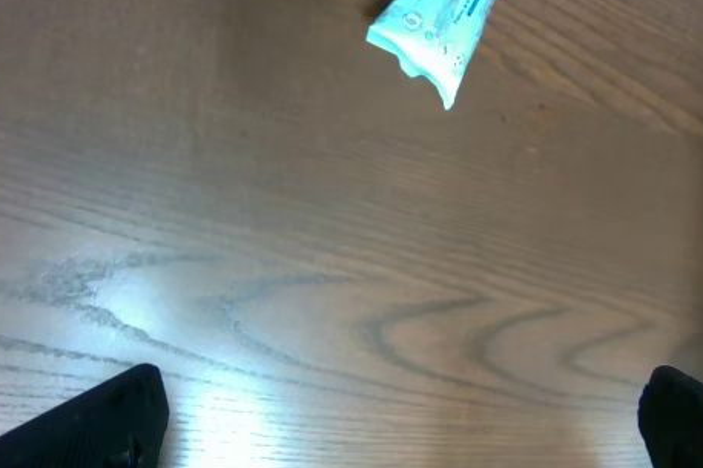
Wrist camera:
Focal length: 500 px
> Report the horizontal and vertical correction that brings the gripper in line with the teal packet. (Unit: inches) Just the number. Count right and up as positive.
(+0.7, +1.5)
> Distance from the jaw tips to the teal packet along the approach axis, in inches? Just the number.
11.2
